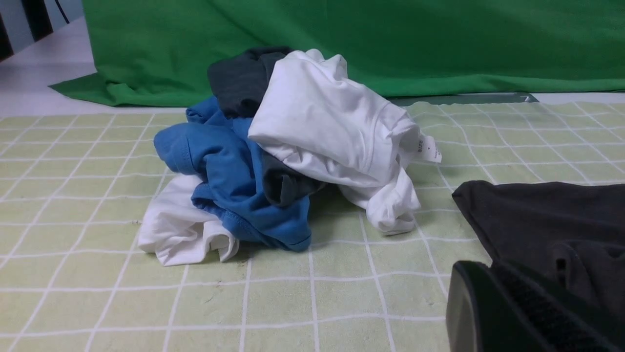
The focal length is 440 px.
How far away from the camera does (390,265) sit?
0.343m

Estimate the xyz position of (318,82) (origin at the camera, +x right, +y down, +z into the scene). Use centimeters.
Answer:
(0.3, -8.4, 37.6)

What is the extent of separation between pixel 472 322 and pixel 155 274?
0.941 ft

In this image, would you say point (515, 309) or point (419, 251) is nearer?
point (515, 309)

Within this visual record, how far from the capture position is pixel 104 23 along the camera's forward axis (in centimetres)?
58.6

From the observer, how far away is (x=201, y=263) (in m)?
0.342

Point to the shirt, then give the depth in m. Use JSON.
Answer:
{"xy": [547, 220], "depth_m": 0.371}

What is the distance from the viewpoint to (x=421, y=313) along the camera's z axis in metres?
0.304

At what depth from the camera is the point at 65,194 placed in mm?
421

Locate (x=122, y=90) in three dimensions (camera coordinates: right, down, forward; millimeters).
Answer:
(-264, -125, 609)

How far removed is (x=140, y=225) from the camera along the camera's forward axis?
1.255 feet

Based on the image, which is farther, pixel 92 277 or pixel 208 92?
pixel 208 92

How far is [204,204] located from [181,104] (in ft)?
1.012

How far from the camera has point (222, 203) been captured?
321 mm

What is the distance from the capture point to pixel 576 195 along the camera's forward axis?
402 mm

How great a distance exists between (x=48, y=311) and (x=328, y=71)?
0.281m

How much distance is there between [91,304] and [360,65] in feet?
1.521

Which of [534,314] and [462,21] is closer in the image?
[534,314]
